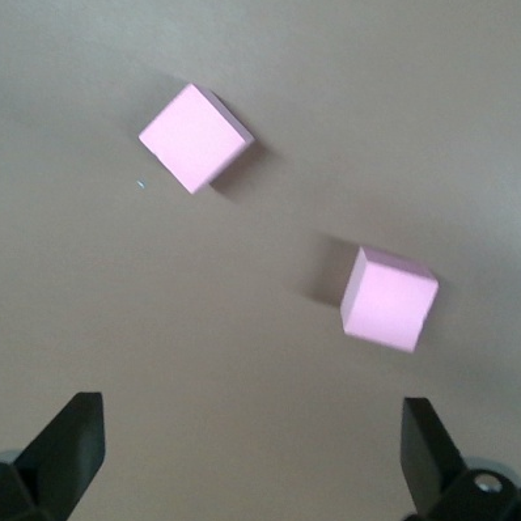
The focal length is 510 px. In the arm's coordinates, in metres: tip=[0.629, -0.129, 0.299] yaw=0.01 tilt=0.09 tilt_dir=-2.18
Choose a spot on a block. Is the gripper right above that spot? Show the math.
Block: pixel (195, 136)
Going straight down, the gripper lands at: (291, 244)
Gap right in the picture ~ -0.069 m
Gap up in the picture ~ 0.098 m
Picture right, in the arm's axes = (cos(yaw), sin(yaw)) = (cos(0.01), sin(0.01)) = (1.000, 0.010)
Picture up, in the arm's axes = (-sin(yaw), cos(yaw)) = (-0.010, 1.000)
Move = gap right * picture right + gap up * picture up = -0.069 * (1.000, 0.010) + 0.098 * (-0.010, 1.000) = (-0.070, 0.097) m
Target = tip + move = (0.629, -0.129) + (-0.070, 0.097) = (0.559, -0.032) m
Distance to move = sqrt((-0.070)**2 + 0.097**2) = 0.120 m
Lined up (within 0.02 m)? 0.120 >= 0.02, so no
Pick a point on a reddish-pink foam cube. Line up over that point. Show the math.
Reddish-pink foam cube: pixel (390, 291)
Going straight down, the gripper lands at: (291, 244)
Gap right in the picture ~ 0.082 m
Gap up in the picture ~ -0.027 m
Picture right, in the arm's axes = (cos(yaw), sin(yaw)) = (cos(0.01), sin(0.01)) = (1.000, 0.010)
Picture up, in the arm's axes = (-sin(yaw), cos(yaw)) = (-0.010, 1.000)
Move = gap right * picture right + gap up * picture up = 0.082 * (1.000, 0.010) + (-0.027) * (-0.010, 1.000) = (0.082, -0.026) m
Target = tip + move = (0.629, -0.129) + (0.082, -0.026) = (0.711, -0.155) m
Distance to move = sqrt(0.082**2 + (-0.026)**2) = 0.086 m
Lined up before the move (within 0.02 m)? 0.086 >= 0.02, so no
